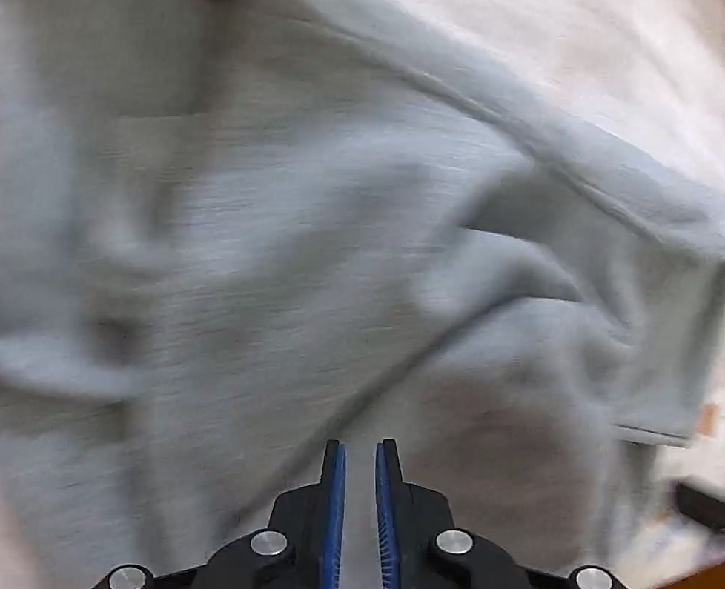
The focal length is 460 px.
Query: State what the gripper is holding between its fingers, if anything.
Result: Nothing; the fingers are open.
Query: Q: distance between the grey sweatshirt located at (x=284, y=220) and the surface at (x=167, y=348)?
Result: 8.7 cm
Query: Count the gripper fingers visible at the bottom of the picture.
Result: There are two gripper fingers.
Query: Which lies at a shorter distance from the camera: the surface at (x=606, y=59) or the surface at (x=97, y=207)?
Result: the surface at (x=97, y=207)
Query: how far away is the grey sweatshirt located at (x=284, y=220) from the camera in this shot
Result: 21.8 cm
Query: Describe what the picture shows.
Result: An open black and blue gripper is seen over a rumpled grey garment or cloth lying on a pale surface.
